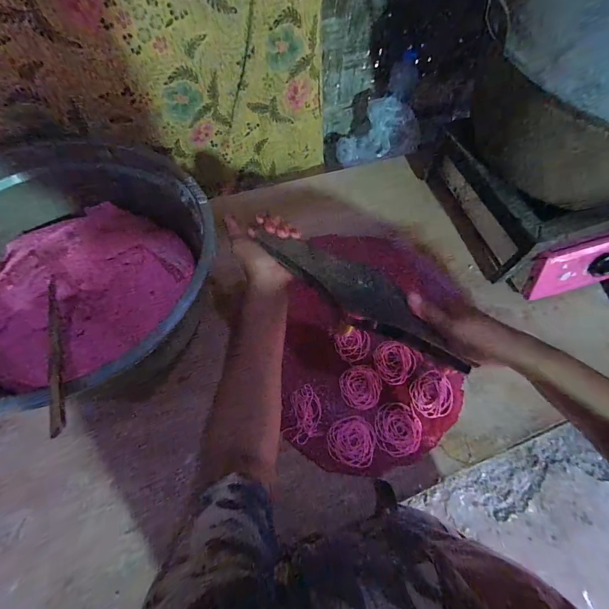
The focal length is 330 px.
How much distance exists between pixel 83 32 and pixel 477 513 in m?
1.784

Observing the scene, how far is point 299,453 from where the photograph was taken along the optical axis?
0.488 metres

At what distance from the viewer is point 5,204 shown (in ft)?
1.798

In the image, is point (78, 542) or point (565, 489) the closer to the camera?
point (78, 542)

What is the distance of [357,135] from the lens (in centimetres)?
91.3

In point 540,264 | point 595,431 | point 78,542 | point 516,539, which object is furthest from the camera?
point 516,539

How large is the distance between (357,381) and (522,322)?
1.289 ft

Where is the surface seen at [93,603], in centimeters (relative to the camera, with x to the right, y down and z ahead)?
(-26.5, 37.6, 41.0)

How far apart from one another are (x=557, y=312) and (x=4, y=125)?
1.024 m

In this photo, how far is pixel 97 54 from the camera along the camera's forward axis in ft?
1.582

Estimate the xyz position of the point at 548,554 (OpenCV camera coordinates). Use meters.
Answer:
(0.907, 0.931, 1.215)

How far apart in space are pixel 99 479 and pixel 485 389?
606mm

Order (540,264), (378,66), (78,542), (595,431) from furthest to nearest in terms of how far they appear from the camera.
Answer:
(378,66) → (540,264) → (78,542) → (595,431)

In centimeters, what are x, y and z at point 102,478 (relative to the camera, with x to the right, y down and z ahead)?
(-28.1, 24.2, 45.5)

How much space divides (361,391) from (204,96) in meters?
0.591

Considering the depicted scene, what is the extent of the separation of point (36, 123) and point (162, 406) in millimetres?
494

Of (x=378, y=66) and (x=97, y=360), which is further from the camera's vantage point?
(x=378, y=66)

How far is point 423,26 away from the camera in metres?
0.759

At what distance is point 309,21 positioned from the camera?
22.55 inches

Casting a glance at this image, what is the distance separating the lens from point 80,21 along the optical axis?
445 millimetres

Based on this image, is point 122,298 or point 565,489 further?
point 565,489

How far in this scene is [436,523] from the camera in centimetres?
48.5

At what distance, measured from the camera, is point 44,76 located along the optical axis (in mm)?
482
